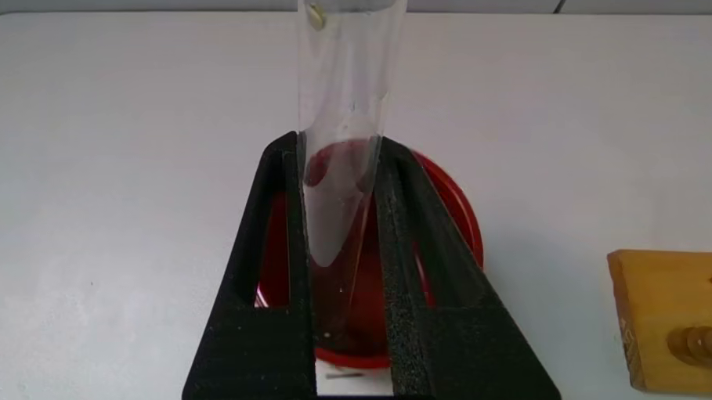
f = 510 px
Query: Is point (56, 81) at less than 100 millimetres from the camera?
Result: no
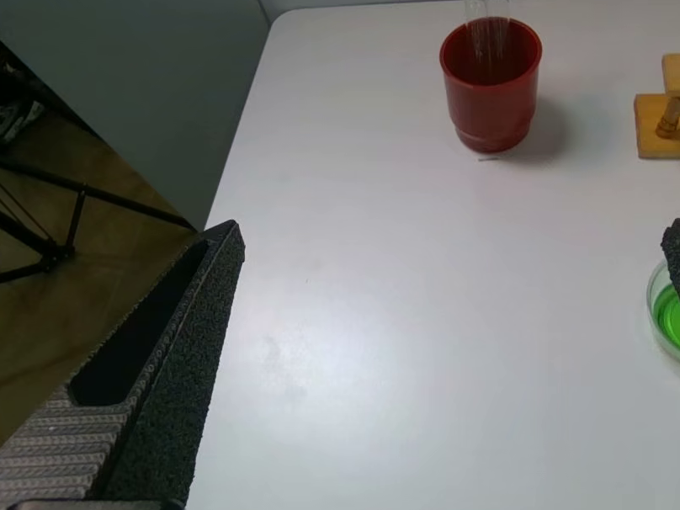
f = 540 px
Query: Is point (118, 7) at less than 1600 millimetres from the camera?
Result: yes
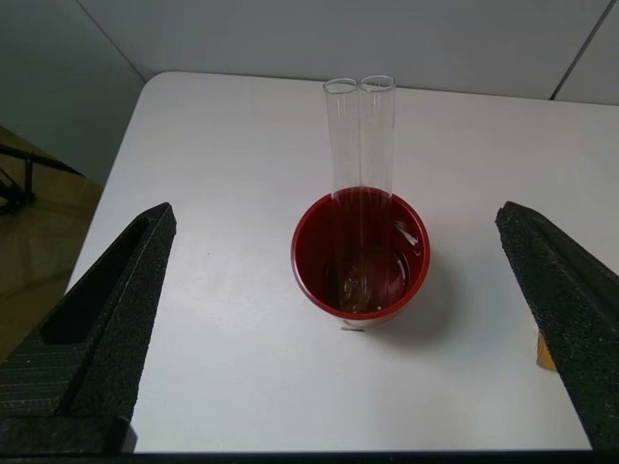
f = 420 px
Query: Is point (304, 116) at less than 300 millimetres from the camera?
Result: no
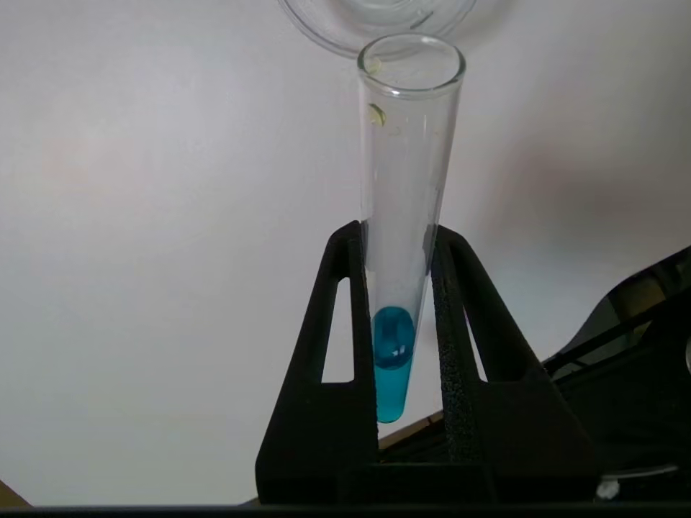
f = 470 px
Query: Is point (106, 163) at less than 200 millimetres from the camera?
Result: no
